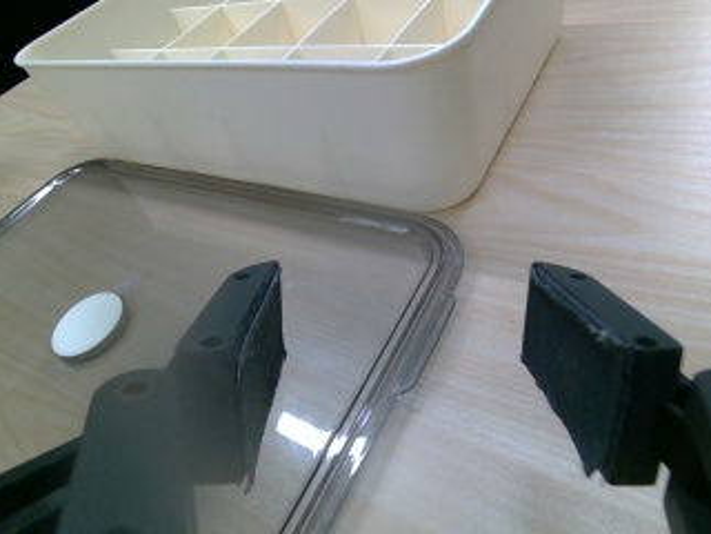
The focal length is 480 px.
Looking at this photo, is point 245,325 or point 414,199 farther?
point 414,199

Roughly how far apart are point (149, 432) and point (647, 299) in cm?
16.4

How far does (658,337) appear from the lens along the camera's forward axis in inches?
2.73

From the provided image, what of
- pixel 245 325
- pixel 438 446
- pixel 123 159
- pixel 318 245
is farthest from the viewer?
pixel 123 159

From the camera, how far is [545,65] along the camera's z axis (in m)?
0.275

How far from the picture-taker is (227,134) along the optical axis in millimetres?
236

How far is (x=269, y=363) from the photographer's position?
0.089 meters

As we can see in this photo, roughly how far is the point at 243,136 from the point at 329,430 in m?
0.142

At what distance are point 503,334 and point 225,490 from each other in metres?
0.107

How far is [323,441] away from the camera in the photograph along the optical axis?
161mm

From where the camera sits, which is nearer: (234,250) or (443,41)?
(234,250)

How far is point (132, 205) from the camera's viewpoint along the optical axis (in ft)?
0.952

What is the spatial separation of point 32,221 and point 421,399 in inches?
11.25

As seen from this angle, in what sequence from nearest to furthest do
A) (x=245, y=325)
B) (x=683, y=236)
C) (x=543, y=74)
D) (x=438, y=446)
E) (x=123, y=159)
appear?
(x=245, y=325)
(x=438, y=446)
(x=683, y=236)
(x=543, y=74)
(x=123, y=159)

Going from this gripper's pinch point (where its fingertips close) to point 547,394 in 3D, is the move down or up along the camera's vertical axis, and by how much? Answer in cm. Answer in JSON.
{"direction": "down", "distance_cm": 1.8}

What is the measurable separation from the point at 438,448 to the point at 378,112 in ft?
0.386

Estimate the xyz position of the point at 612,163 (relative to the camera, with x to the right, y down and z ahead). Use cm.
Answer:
(11.4, -4.6, 21.1)

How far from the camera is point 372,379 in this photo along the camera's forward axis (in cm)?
17.2

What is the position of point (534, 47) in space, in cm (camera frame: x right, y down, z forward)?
(8.9, -10.8, 23.7)

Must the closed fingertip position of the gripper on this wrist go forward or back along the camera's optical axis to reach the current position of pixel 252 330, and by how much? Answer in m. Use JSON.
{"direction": "back", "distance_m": 0.034}

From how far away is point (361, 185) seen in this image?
219 millimetres

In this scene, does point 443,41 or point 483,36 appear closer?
point 483,36

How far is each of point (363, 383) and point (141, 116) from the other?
0.635 ft

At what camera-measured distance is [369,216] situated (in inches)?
8.94

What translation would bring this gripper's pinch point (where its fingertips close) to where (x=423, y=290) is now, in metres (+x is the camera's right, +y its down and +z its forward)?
(0.017, 0.003, 0.079)

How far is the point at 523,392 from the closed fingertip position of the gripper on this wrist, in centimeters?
7.0

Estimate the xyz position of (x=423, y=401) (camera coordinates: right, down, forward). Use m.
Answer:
(0.023, 0.045, 0.161)
